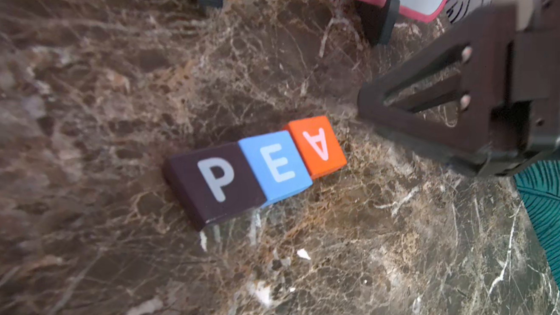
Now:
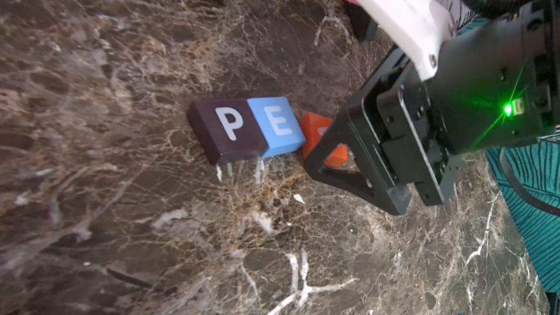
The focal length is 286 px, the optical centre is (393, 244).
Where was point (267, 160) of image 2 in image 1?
[264, 212]
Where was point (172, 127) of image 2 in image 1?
[140, 189]
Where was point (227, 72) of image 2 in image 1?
[211, 104]
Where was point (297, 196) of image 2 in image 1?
[301, 251]
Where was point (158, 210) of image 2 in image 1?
[122, 307]
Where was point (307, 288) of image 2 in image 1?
out of view
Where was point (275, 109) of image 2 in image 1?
[274, 148]
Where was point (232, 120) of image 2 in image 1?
[219, 175]
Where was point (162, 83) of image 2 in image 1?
[125, 131]
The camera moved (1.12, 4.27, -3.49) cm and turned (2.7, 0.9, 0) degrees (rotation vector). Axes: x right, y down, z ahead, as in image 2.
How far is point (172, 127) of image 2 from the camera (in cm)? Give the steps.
Match in image 1: (140, 189)
Lens distortion: small, but non-square pixels can throw off triangulation
Depth ≈ 15.1 cm
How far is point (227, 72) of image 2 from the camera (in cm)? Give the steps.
Match in image 1: (211, 104)
Lens distortion: small, but non-square pixels can throw off triangulation
Depth ≈ 18.0 cm
